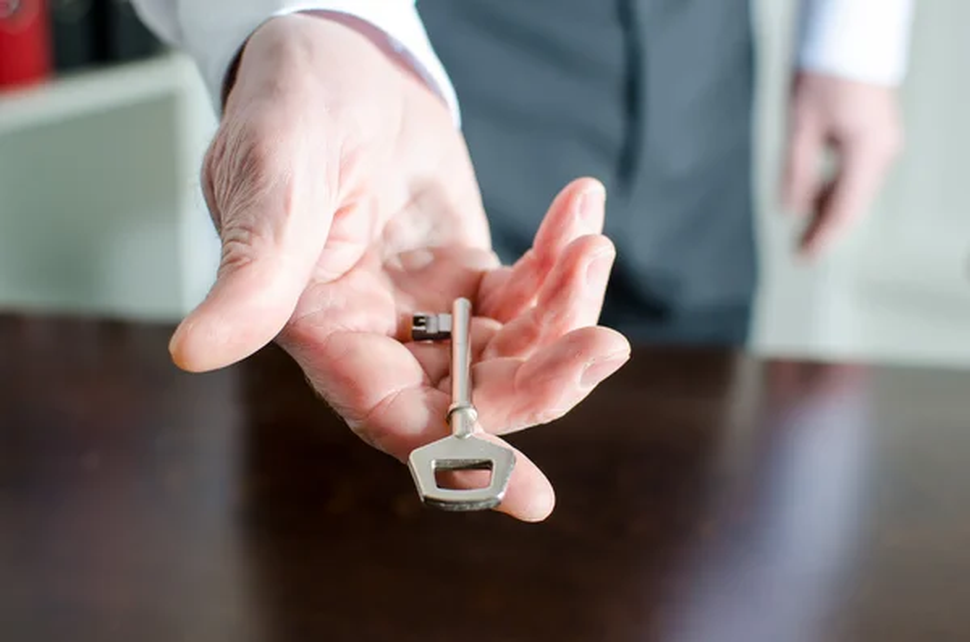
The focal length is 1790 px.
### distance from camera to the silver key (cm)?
52.3 cm

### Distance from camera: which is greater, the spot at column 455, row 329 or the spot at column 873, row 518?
the spot at column 873, row 518

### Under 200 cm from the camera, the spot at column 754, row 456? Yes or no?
yes

